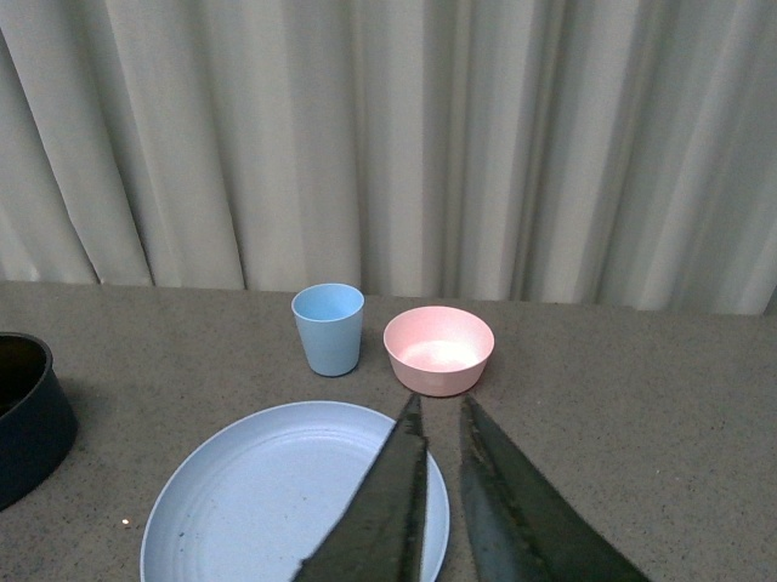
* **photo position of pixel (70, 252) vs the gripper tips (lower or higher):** Higher.
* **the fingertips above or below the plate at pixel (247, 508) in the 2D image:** Above.
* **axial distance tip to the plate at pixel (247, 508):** 17.3 centimeters.
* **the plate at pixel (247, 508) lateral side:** Left.
